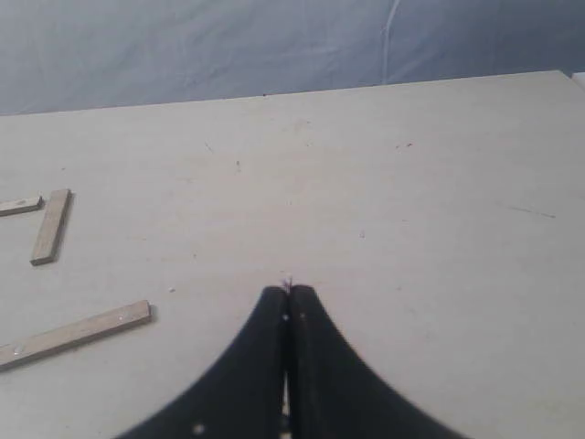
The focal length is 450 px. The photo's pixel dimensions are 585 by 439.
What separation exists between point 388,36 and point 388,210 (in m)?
0.49

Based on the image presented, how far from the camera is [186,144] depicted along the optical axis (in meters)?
0.56

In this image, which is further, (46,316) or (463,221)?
(463,221)

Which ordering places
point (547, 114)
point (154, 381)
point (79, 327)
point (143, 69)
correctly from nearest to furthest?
point (154, 381)
point (79, 327)
point (547, 114)
point (143, 69)

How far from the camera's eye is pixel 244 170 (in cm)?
50.3

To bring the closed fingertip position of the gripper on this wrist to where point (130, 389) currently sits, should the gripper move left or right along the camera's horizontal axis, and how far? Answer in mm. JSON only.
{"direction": "left", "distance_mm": 105}

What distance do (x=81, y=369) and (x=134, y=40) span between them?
2.047 ft

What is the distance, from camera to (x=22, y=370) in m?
0.32

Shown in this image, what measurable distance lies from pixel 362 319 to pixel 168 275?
16.5 cm

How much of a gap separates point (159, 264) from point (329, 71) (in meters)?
0.56

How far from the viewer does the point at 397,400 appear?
6.9 cm

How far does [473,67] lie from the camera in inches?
32.62

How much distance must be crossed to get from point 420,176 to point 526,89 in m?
0.27

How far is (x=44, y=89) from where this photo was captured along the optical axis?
2.679 feet

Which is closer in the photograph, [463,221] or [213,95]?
[463,221]

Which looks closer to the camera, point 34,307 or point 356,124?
point 34,307

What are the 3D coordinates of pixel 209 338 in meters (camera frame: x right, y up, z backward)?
(-0.059, -0.099, -0.325)

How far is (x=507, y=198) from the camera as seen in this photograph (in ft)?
1.41

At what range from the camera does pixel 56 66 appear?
2.617ft

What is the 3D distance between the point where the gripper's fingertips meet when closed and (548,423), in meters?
0.23

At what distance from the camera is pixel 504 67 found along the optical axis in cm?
82.6

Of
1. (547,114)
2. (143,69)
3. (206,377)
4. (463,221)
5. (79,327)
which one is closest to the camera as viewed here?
(206,377)

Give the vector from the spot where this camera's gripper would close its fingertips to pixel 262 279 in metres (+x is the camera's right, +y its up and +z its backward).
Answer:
(-0.023, -0.032, -0.248)

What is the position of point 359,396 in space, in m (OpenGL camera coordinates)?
(0.010, -0.030, -0.069)

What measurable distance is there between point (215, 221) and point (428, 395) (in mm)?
242

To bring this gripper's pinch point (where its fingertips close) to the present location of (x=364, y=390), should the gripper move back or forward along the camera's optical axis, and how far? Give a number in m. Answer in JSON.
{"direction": "back", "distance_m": 0.049}

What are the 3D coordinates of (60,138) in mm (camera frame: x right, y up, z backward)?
(-304, 83, -600)
